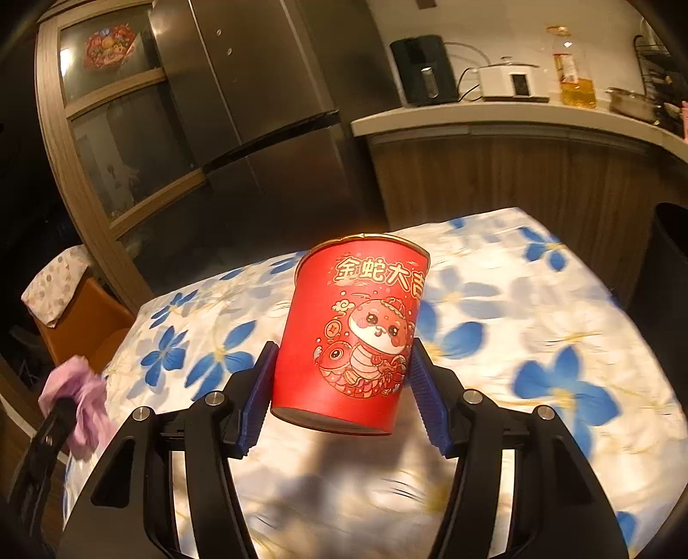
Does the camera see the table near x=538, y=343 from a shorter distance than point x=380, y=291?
no
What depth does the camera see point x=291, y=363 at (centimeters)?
approx. 9.8 cm
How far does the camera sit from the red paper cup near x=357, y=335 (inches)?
approx. 3.7 in
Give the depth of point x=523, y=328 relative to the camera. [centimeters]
approx. 19.1 cm
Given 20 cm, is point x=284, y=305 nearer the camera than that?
no
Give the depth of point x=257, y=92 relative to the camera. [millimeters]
approx. 632 mm
